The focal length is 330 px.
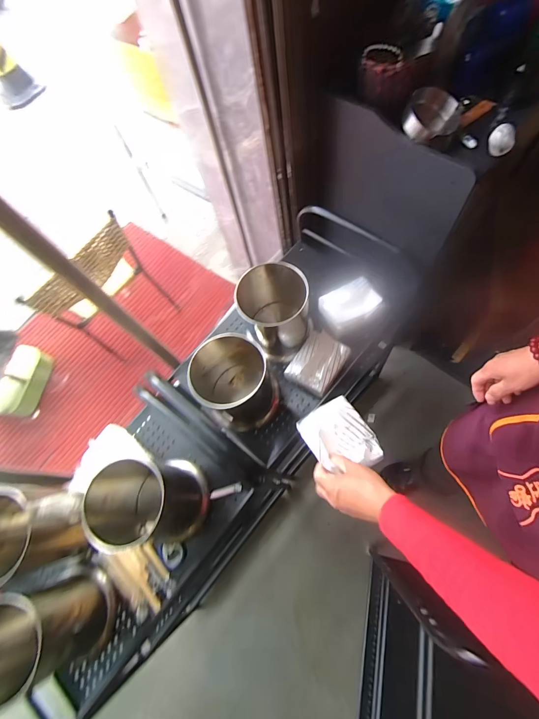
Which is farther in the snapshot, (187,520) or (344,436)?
(187,520)

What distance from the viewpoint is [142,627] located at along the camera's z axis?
58.0cm

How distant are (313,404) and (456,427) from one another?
29.7 centimetres

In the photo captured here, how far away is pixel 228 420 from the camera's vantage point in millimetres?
682

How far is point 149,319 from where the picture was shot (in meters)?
1.444

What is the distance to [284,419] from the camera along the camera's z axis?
2.221ft

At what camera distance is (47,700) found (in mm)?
559

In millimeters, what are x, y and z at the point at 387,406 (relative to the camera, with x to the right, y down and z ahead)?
(417, 165, 1153)

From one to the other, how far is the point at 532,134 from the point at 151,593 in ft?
4.150

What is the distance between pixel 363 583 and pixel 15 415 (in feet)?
4.939

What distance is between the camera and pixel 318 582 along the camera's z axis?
106.4 cm

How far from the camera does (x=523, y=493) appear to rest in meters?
0.477

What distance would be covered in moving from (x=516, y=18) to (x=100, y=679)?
4.641 ft

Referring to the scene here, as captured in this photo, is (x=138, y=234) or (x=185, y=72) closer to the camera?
(x=185, y=72)

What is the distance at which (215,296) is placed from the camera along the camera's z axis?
159.1 cm

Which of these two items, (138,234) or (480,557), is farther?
(138,234)

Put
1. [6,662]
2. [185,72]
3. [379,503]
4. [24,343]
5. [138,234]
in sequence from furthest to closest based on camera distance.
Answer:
[138,234], [24,343], [185,72], [6,662], [379,503]

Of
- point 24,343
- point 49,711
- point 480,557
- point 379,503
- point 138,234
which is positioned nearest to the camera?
point 480,557

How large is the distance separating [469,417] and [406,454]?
1.572 feet

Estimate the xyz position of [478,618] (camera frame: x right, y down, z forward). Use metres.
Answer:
(0.183, 0.226, 0.286)

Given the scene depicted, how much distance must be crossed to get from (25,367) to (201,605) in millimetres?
1181

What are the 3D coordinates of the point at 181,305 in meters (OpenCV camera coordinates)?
(-0.410, -0.253, 1.521)

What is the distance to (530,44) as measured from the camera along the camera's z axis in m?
0.605
